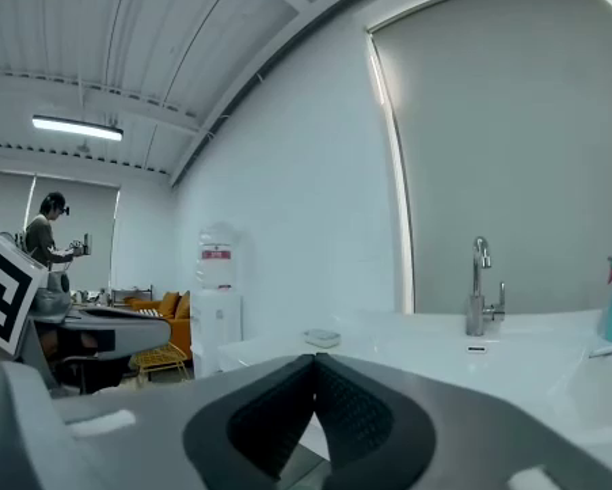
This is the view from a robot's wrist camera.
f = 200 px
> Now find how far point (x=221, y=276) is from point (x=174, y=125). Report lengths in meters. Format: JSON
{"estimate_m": 2.053}
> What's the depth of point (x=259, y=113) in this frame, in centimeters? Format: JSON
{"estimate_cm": 152.2}
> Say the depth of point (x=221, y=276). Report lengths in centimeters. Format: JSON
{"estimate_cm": 135.1}
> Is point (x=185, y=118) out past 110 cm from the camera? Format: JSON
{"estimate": true}
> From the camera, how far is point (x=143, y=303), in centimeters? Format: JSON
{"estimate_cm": 253.8}
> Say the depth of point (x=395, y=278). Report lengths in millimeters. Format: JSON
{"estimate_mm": 676}
